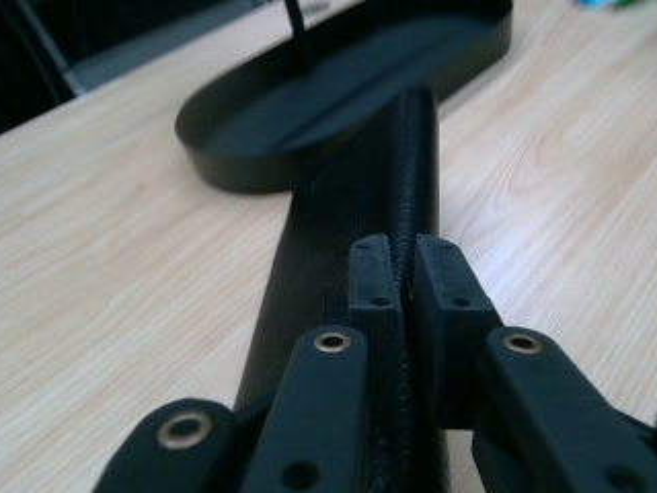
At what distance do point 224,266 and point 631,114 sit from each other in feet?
0.83

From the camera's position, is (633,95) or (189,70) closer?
(633,95)

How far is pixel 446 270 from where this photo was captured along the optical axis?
0.09 meters

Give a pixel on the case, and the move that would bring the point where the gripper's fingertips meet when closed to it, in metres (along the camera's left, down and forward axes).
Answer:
[374,194], offset (-0.001, -0.028, 0.061)

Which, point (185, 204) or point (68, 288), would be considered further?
point (185, 204)

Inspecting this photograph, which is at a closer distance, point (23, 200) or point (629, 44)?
point (629, 44)

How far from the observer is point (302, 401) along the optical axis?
58 millimetres

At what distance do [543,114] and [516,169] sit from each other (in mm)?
60

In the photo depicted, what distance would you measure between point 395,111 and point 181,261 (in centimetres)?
14.5

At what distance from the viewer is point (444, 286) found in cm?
8.3

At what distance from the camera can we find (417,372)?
0.296ft

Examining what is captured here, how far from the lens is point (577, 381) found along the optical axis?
6.0 cm

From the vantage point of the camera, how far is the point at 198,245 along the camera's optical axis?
0.27m

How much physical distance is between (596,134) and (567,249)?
0.10 m

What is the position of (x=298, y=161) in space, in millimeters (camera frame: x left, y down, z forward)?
(17, -50, 265)

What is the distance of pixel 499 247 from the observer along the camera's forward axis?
209 mm

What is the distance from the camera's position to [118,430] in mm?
191

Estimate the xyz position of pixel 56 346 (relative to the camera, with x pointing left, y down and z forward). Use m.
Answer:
(0.137, 0.050, 0.234)
